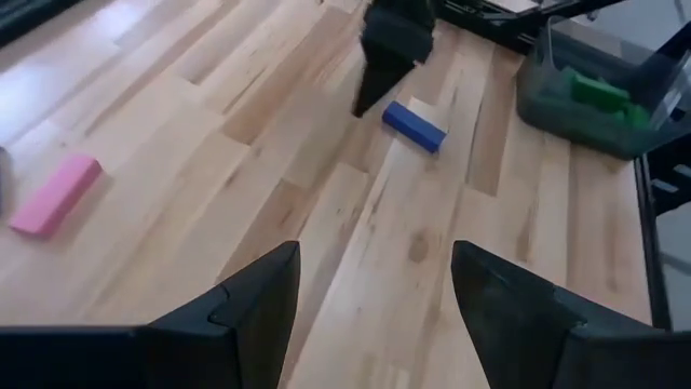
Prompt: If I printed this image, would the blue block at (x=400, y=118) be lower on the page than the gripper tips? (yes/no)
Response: No

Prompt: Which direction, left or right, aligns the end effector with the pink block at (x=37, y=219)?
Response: Left

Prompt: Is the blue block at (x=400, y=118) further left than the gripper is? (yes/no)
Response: No

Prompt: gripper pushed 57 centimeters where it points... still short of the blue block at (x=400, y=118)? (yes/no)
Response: No

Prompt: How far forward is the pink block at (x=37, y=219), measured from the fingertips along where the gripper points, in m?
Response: Approx. 0.150 meters

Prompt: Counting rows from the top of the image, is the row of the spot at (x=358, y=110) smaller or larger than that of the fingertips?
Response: Smaller

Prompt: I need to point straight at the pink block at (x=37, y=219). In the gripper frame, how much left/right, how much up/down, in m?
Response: Left: 0.252 meters, down: 0.053 meters

